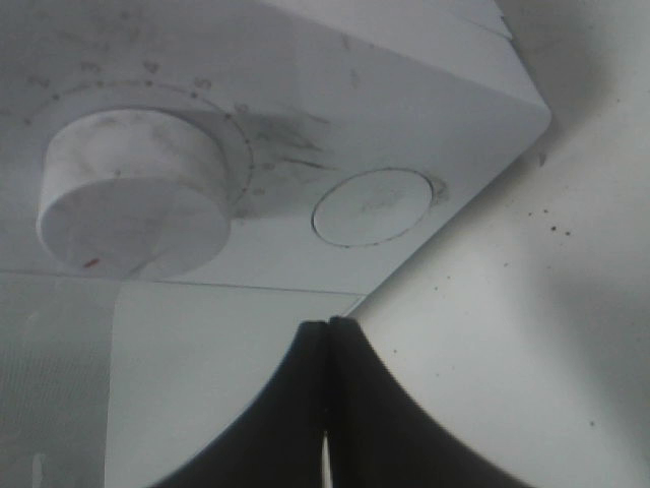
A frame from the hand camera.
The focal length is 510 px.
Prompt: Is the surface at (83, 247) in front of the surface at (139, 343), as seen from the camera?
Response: Yes

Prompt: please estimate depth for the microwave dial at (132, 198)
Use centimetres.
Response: 10 centimetres

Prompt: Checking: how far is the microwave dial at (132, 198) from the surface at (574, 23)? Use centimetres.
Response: 13 centimetres

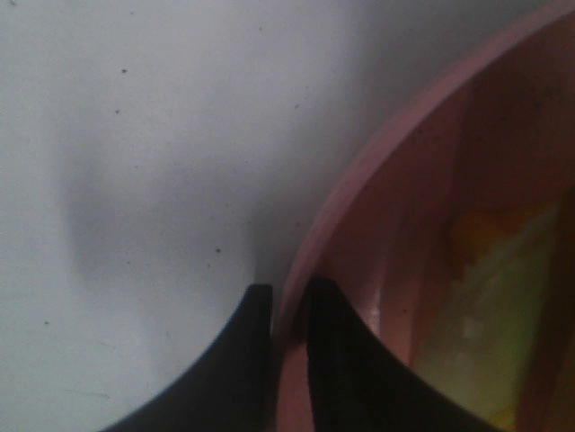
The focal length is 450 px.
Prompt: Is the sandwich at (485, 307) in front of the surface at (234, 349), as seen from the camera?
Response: No

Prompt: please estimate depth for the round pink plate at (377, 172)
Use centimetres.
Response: 11 centimetres

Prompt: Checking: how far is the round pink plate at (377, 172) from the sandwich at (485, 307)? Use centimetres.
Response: 4 centimetres

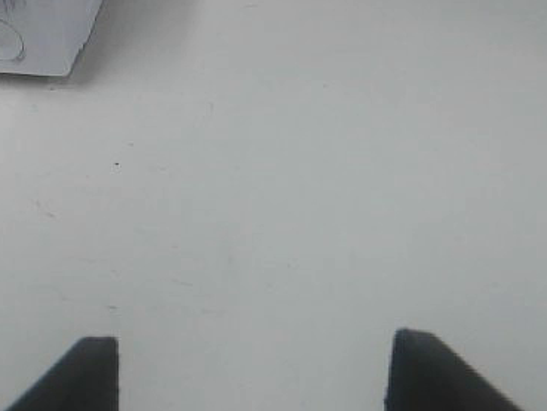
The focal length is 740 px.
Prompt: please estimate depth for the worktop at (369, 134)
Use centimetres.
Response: 52 centimetres

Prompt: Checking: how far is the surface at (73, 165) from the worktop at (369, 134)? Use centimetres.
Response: 21 centimetres

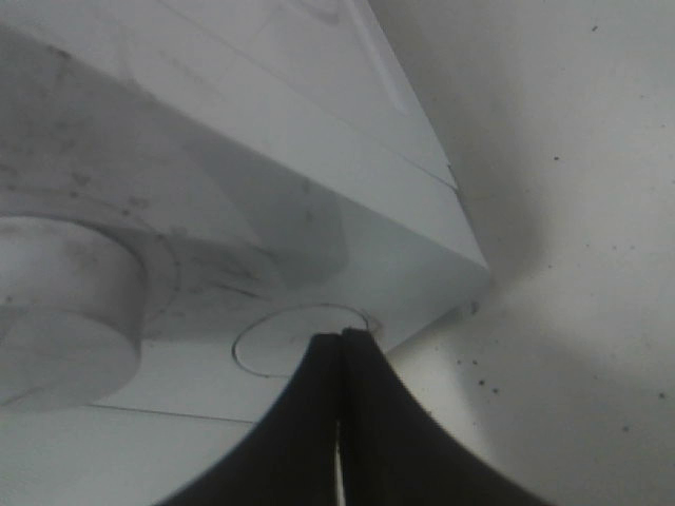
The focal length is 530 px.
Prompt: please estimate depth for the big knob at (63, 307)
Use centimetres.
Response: 8 centimetres

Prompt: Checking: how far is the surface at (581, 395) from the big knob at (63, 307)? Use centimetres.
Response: 11 centimetres

